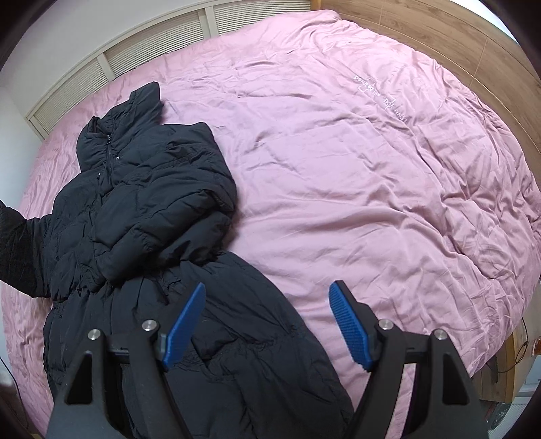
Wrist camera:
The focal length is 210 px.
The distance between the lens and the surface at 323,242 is 29.1 centimeters.
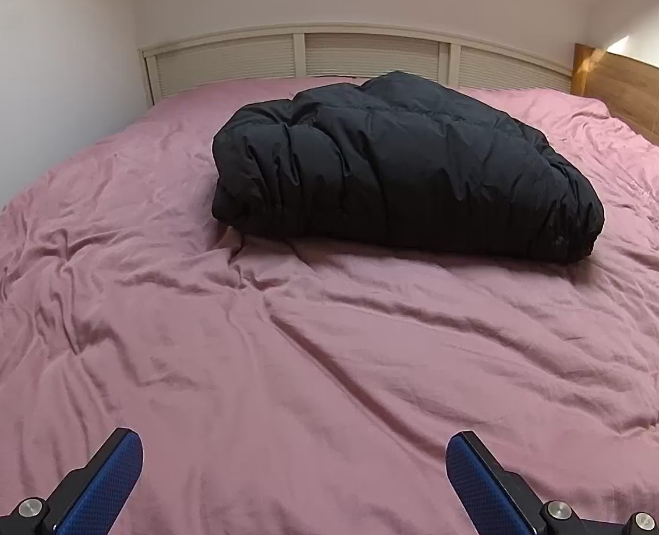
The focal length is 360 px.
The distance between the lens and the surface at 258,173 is 37.3 centimeters.
